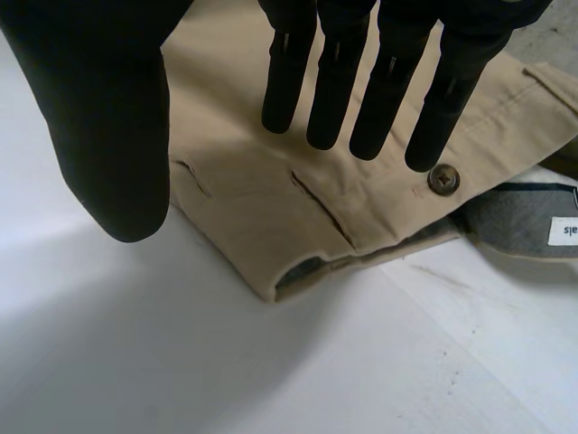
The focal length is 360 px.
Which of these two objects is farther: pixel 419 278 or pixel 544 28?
pixel 544 28

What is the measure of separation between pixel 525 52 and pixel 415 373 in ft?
1.976

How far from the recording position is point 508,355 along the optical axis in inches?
6.90

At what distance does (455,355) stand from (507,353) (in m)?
0.036

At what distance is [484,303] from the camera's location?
0.654 ft

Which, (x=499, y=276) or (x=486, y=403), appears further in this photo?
(x=499, y=276)

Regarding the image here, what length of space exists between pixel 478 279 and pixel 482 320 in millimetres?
32

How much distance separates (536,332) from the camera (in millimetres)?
201

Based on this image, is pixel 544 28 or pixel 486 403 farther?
pixel 544 28

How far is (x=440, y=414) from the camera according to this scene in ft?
0.466

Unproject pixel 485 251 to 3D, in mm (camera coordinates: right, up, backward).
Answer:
(131, -25, -231)

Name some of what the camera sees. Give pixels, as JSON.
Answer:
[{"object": "waistband", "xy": [271, 209]}, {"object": "brown button", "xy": [442, 179]}]

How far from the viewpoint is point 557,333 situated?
20.8 cm

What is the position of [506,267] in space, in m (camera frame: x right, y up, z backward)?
(0.144, -0.035, -0.231)

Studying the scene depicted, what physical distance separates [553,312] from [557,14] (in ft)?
1.698

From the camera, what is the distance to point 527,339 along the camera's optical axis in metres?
0.192

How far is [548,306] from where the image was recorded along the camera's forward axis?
0.221 meters

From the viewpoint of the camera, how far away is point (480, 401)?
150 millimetres
